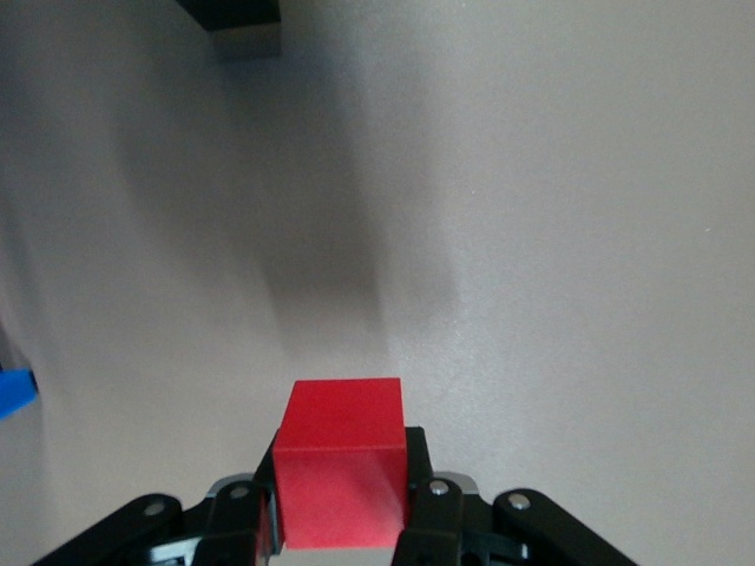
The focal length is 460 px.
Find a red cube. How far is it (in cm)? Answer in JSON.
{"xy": [339, 451], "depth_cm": 11.7}
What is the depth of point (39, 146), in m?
0.212
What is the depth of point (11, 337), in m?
0.228
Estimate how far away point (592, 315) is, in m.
0.224
